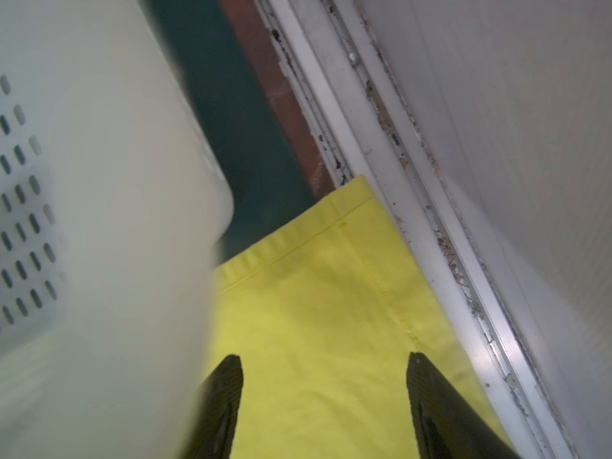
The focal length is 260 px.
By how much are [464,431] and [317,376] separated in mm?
78

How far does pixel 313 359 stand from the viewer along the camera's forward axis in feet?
0.425

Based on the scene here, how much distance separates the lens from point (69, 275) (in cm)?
14.9

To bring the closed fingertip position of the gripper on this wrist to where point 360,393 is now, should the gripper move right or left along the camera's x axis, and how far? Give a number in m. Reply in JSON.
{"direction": "right", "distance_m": 0.022}

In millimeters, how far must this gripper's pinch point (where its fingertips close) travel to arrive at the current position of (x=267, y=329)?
44

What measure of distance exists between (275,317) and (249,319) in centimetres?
1.4

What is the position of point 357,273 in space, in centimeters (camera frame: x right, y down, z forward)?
(2.6, 2.0, 12.5)

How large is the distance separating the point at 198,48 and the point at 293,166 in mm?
74

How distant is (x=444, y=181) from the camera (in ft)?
0.422

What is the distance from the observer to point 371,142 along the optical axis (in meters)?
0.127

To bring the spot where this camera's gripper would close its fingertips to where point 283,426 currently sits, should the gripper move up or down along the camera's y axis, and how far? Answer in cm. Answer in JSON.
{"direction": "down", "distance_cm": 4.5}

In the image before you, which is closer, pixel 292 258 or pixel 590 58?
pixel 590 58

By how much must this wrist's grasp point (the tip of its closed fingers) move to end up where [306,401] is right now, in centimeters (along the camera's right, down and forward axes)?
(-0.4, 3.2, 3.5)

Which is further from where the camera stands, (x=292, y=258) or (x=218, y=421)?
(x=292, y=258)

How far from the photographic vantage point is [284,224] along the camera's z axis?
129 mm

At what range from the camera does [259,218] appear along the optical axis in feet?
0.429

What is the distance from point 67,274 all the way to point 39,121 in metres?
0.077

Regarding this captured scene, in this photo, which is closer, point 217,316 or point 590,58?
point 590,58

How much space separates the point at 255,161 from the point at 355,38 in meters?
0.077

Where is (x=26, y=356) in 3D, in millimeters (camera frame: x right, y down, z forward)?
(-156, 66, 152)

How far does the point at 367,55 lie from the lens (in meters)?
0.127

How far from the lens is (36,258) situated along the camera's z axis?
0.493ft

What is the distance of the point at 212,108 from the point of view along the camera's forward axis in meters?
0.132

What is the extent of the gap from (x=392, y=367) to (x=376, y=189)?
0.081 metres

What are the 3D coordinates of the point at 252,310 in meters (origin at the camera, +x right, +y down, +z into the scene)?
(-0.027, 0.038, 0.133)
